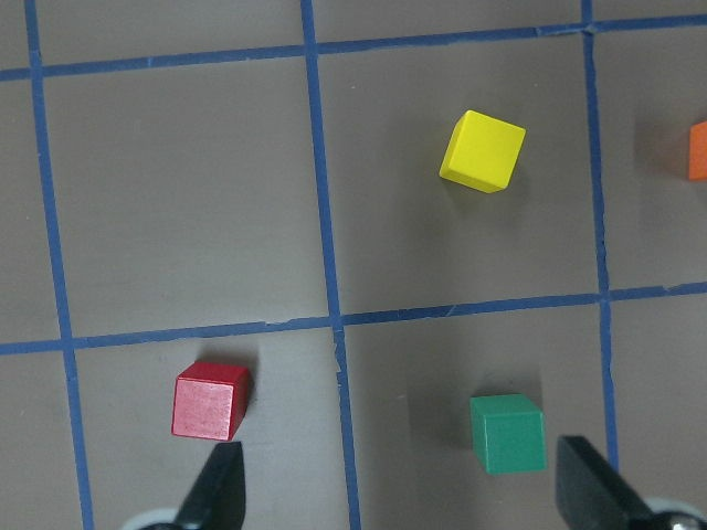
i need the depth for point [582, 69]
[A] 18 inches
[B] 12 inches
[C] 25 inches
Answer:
A
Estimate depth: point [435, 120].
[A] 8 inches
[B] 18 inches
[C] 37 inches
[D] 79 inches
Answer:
B
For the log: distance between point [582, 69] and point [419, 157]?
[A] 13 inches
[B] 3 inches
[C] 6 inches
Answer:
C
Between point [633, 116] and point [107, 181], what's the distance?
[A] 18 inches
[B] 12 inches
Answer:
A
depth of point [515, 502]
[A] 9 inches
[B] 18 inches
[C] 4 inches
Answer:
B
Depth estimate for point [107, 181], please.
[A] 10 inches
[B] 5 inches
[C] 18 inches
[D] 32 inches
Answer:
C
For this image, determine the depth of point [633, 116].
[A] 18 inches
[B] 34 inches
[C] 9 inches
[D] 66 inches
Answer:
A
